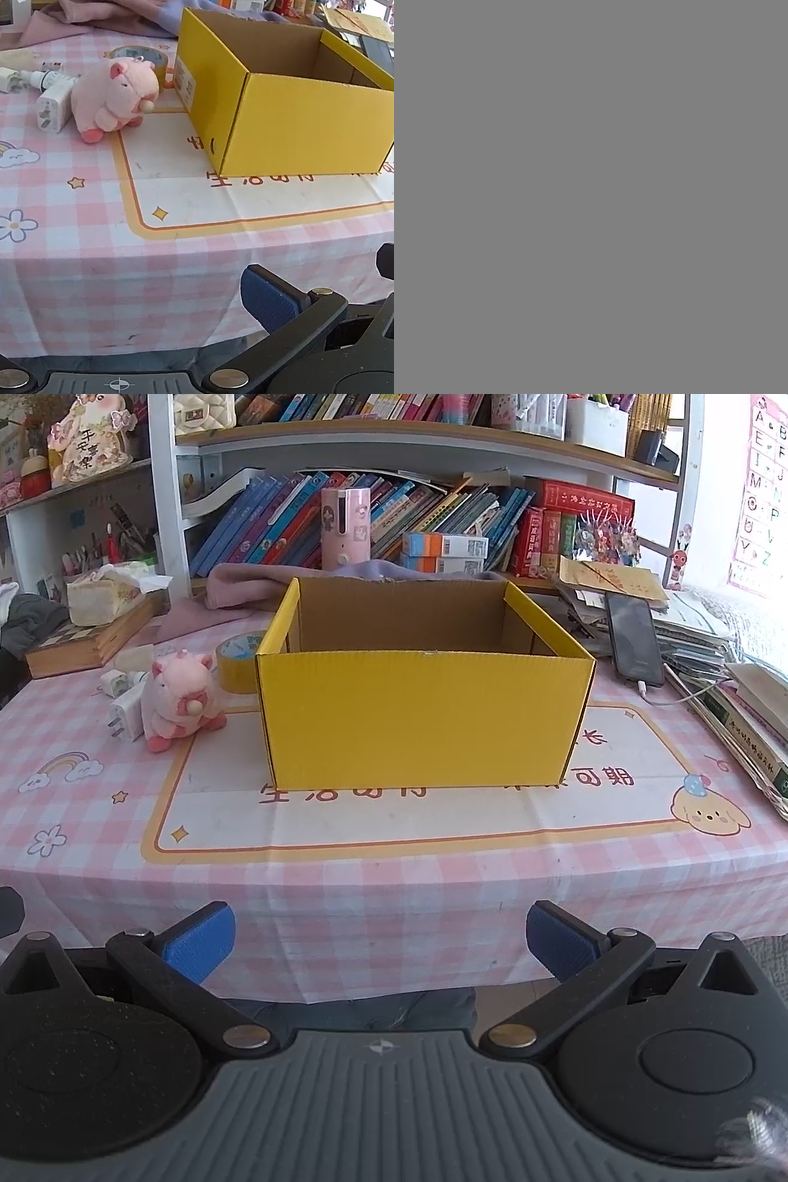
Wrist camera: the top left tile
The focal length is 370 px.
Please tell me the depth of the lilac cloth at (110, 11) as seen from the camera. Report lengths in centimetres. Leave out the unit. 63.5
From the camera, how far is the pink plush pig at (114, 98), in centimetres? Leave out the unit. 35.4
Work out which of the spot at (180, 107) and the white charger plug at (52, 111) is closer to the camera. white charger plug at (52, 111)
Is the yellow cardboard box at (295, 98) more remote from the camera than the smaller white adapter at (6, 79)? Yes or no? No.
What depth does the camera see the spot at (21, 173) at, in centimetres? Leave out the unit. 33.8
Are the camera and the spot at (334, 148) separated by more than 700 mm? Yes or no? No.
